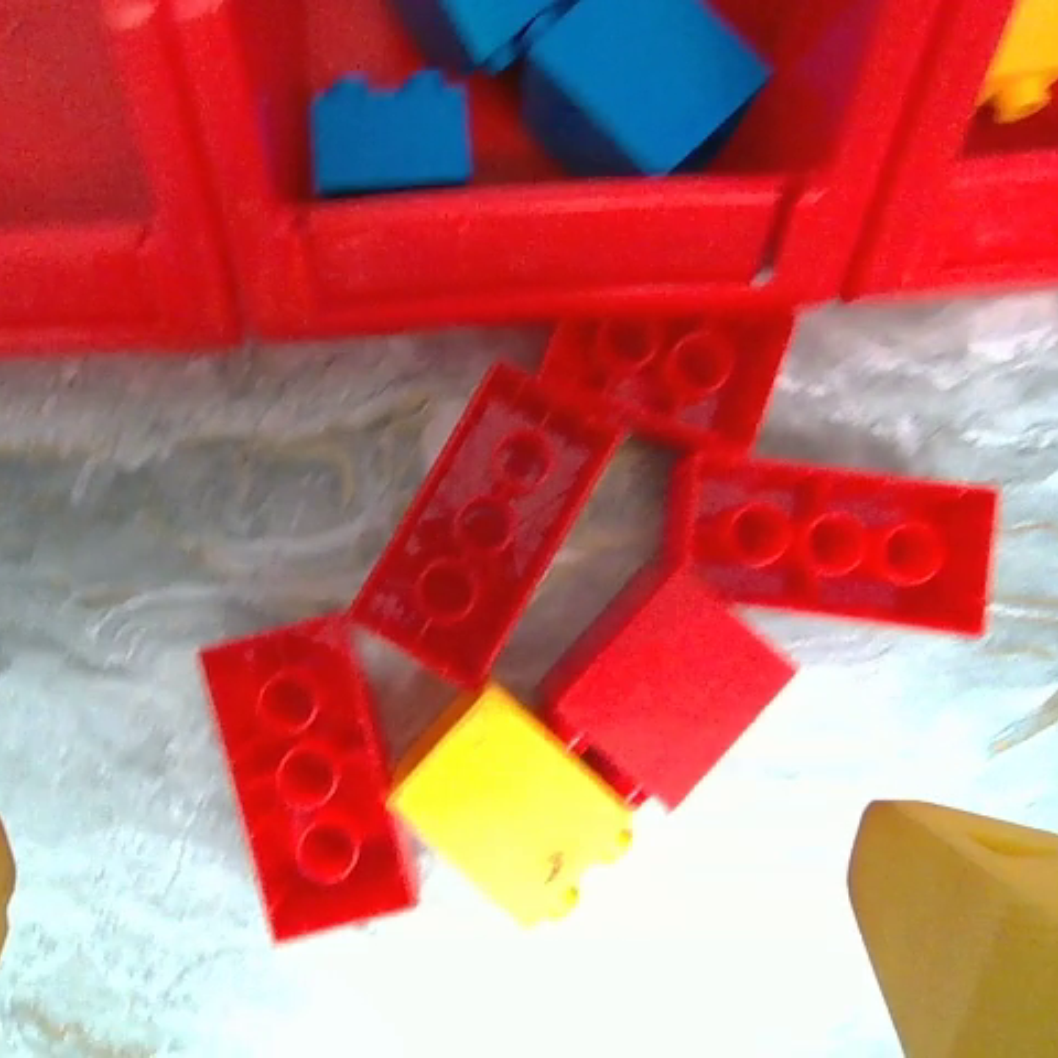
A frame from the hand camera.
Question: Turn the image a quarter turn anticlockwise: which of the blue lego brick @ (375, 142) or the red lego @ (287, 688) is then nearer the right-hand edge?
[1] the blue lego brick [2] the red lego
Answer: [2]

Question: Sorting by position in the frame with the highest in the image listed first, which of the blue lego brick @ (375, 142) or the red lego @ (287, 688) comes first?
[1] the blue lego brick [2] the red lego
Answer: [1]

